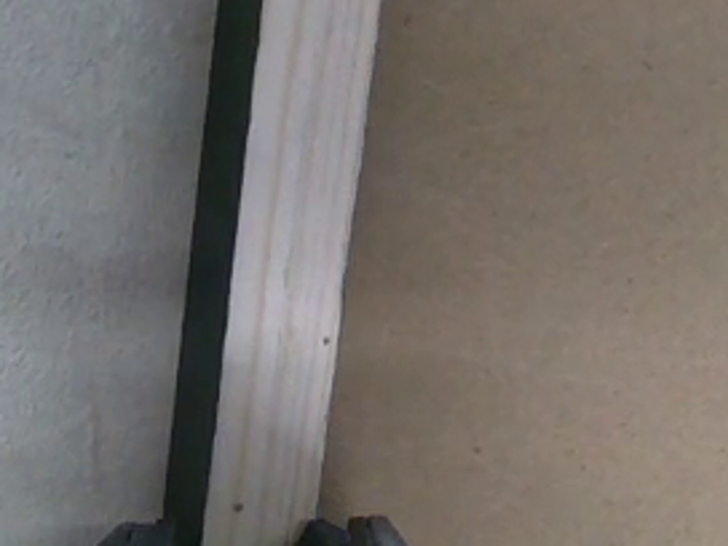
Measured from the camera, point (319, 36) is 141 mm away.
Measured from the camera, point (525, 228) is 177 mm away.
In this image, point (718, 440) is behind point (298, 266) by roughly 52 mm.
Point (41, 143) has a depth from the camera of 147 mm.
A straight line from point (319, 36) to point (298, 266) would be 28 mm long.
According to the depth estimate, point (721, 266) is 192 mm from the camera.
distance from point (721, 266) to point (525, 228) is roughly 38 mm
